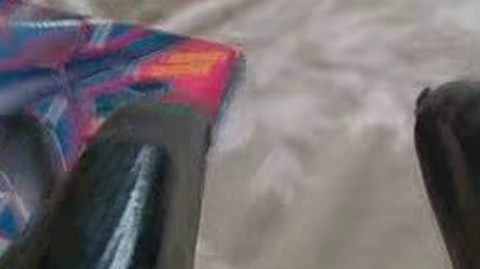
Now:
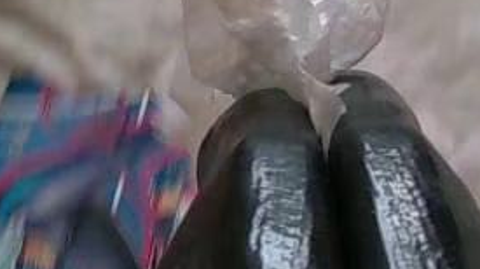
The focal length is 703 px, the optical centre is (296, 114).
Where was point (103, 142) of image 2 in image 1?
[55, 60]
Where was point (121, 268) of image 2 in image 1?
[42, 180]
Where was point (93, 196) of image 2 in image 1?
[33, 107]
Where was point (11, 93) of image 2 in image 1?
out of view
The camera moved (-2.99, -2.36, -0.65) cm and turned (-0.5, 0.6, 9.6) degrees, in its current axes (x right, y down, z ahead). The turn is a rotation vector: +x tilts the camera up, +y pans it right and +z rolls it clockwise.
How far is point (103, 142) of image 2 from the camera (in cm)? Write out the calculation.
Match in image 1: (55, 60)
Lens distortion: small
Corrected for the turn = (55, 60) rotated by (0.5, -0.6, -9.6) degrees = (40, 95)
Disparity in x = 40 - 103 = -63 px
Pixels from centre = 40 - 296 = -256 px
Depth = (focal length * move right - pixels from centre * move ahead) / disparity = (703 * (-2.99) - (-256) * (-0.65)) / (-63) = (-2101.97 - 166.4) / (-63) = -2268.37 / (-63) = 36.0 cm
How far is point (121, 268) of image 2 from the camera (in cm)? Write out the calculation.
Match in image 1: (42, 180)
Lens distortion: small
Corrected for the turn = (42, 180) rotated by (0.5, -0.6, -9.6) degrees = (48, 216)
Disparity in x = 48 - 121 = -73 px
Pixels from centre = 48 - 296 = -248 px
Depth = (focal length * move right - pixels from centre * move ahead) / disparity = (703 * (-2.99) - (-248) * (-0.65)) / (-73) = (-2101.97 - 161.2) / (-73) = -2263.17 / (-73) = 31.0 cm
